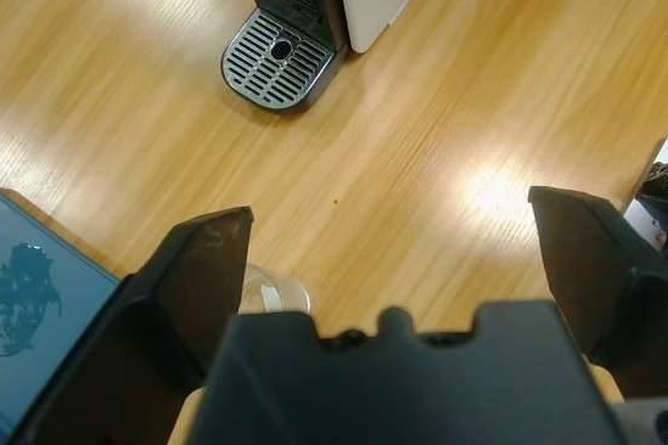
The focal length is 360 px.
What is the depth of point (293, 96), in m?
0.308
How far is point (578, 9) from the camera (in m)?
0.344
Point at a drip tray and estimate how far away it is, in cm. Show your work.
Position in the image: (274, 65)
Endpoints: (233, 42), (318, 91)
Span in the image = sqrt((318 - 233)^2 + (91 - 42)^2) = 98 px
Real span ≈ 8.6 cm
Depth = focal length * real span / span in the image = 360 * 8.6 / 98 = 31.6 cm
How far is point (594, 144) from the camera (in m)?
0.327
